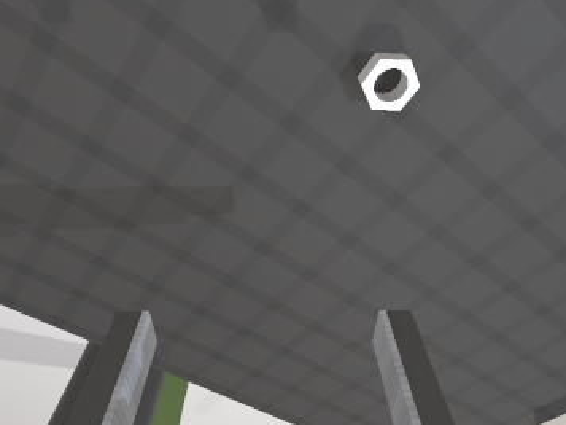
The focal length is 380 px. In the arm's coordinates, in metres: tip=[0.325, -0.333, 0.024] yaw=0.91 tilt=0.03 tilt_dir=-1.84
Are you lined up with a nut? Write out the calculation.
Nut: pixel (395, 94)
Spot straight below the gripper: (272, 189)
Offset right in the picture ≈ 0.048 m
Offset up in the picture ≈ 0.049 m
Picture right, in the arm's axes = (cos(yaw), sin(yaw)) = (cos(0.91), sin(0.91)) = (0.614, 0.790)
Picture up, in the arm's axes = (-sin(yaw), cos(yaw)) = (-0.790, 0.614)
Move = offset right × picture right + offset up × picture up = 0.048 × (0.614, 0.790) + 0.049 × (-0.790, 0.614) = (-0.009, 0.068) m
Target = tip + move = (0.325, -0.333) + (-0.009, 0.068) = (0.316, -0.265) m
Distance to move = √((-0.009)² + 0.068²) = 0.069 m
Lined up (within 0.02 m)? 0.069 ≥ 0.02, so no
